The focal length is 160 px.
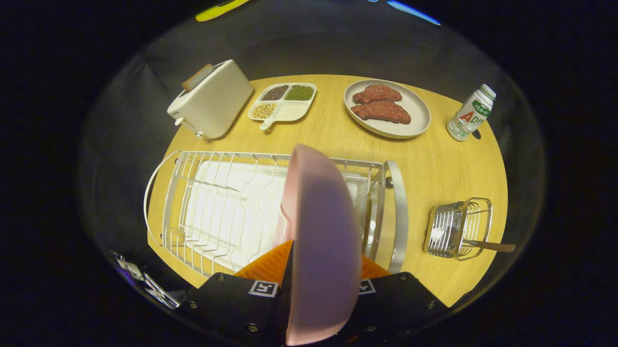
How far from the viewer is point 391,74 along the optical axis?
32.9 centimetres

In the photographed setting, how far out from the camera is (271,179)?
10.51 inches

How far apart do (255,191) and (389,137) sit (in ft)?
0.88

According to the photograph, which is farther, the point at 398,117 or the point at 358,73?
the point at 358,73

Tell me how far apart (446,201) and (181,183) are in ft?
1.96

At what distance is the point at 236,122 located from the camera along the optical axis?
0.35 metres

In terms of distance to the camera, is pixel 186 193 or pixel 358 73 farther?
pixel 358 73

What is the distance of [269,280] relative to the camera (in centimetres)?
7.3

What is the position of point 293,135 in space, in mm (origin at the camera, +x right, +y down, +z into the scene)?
(-41, -104, 306)

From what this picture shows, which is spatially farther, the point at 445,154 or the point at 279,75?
the point at 279,75

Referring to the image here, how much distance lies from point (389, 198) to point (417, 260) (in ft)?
0.45

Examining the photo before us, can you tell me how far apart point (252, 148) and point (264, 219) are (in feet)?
0.56

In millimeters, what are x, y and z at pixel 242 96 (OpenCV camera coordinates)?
(-192, -257, 339)

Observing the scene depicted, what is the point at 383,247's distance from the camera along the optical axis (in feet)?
0.68

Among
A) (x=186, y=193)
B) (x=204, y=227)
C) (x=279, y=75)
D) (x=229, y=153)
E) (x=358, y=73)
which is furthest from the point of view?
(x=279, y=75)

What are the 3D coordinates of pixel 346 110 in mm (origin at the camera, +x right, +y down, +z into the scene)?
(73, -176, 312)

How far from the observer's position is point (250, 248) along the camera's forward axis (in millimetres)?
232

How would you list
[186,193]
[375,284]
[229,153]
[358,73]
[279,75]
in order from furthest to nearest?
1. [279,75]
2. [358,73]
3. [186,193]
4. [229,153]
5. [375,284]

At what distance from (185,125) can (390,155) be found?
0.45m

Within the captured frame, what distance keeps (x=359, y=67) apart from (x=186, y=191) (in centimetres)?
60.8

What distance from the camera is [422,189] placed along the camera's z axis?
0.23 metres

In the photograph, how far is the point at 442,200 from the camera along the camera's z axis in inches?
8.40

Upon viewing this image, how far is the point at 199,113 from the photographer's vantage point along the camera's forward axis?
0.783 ft
